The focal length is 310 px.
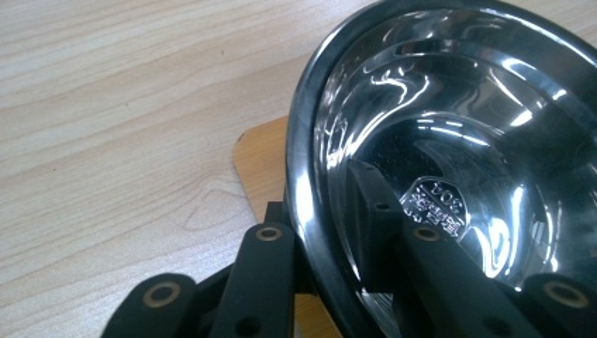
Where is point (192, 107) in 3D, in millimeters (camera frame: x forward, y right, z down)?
(149, -52, -30)

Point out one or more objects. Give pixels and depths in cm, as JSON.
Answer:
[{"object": "thin wooden coaster", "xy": [259, 157], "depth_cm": 13.8}, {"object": "shiny steel bowl", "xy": [452, 141], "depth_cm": 12.5}]

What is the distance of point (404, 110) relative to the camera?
0.12 metres

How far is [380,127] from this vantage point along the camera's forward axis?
123 millimetres

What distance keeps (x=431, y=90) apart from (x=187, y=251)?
0.12 m

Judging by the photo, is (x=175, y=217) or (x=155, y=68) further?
(x=155, y=68)

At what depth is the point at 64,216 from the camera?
0.13 meters

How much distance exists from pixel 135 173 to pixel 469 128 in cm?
14.4

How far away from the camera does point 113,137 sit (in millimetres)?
142

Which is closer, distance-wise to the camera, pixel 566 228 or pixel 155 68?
pixel 566 228

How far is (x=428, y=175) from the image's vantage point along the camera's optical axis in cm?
12.1

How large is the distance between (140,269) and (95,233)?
0.03m

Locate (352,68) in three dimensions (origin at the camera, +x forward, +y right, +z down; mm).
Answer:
(100, 17, -33)

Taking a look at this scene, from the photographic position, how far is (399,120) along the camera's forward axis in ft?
0.41

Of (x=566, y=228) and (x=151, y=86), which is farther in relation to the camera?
(x=151, y=86)

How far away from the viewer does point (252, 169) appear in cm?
13.6

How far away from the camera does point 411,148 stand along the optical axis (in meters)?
0.12

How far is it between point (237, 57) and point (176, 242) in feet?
0.32
